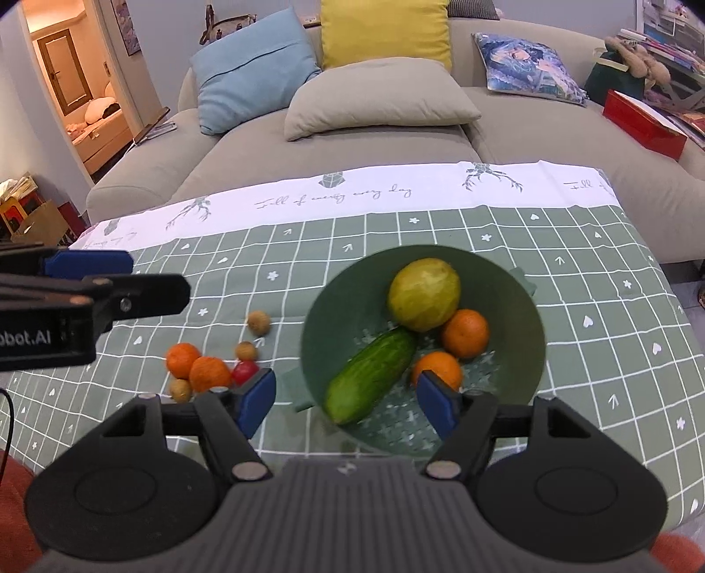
How far away does the beige sofa at (x=353, y=146) sit from the point where this was shot, in metres? Round it.
0.65
How far away does the cucumber at (x=372, y=375) sit from the point where this was shot, in metres? Round it.
0.23
How far away does the point at (x=305, y=399) sit from the point where this was shot, in metres? Round it.
0.22
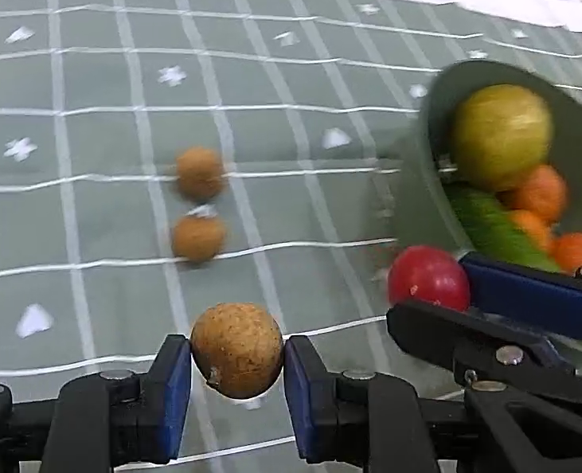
How far away does the point at (x=527, y=273) sit from the point where this was shot, in metres? Round it.
0.18
How far away does the point at (x=251, y=291) sit from the point where this was shot, in metres? Round it.
0.30
How far away does the point at (x=28, y=135) sit from the point where this was shot, in metres? Round it.
0.30
